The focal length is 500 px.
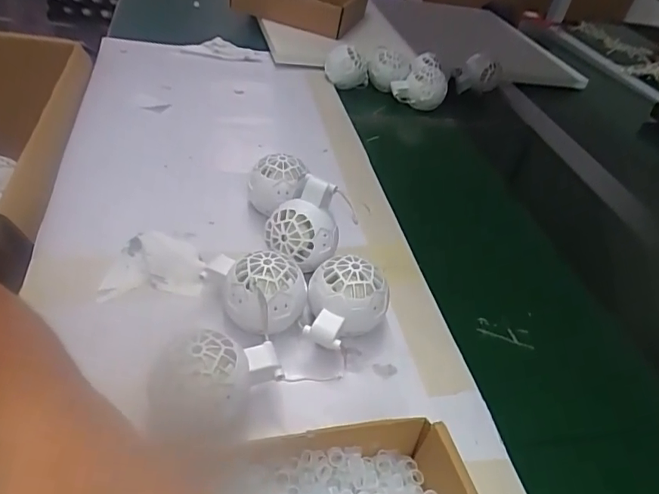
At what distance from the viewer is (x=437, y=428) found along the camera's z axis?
10.61 inches

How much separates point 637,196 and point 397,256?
2.148 feet

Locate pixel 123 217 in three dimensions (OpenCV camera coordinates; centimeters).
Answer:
(-37.5, -5.4, 91.0)

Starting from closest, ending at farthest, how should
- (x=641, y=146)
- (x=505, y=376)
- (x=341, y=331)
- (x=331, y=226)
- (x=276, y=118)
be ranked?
(x=341, y=331) < (x=331, y=226) < (x=276, y=118) < (x=641, y=146) < (x=505, y=376)

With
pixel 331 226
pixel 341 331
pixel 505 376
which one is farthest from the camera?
pixel 505 376

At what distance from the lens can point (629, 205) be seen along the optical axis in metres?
0.91

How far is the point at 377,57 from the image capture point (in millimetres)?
760

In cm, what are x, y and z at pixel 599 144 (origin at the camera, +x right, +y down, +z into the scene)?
(49.0, -18.6, 90.6)

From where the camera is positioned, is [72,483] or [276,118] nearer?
[72,483]

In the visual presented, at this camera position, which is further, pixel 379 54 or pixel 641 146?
pixel 641 146

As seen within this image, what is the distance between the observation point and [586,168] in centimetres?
92.8

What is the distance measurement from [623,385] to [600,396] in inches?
1.95

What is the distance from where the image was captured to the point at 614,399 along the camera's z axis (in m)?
1.00

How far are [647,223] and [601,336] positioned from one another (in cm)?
23.7

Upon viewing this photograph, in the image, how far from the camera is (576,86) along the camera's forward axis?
34.96 inches

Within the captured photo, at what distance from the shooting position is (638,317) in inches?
36.80

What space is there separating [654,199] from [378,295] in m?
0.74

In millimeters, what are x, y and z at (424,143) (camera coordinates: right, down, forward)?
(142, -154, 747)

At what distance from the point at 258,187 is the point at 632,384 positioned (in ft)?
2.93

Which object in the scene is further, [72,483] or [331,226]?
[331,226]

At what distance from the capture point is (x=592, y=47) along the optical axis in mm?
1131

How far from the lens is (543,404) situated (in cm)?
105.8

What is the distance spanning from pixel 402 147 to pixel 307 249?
38.7 cm
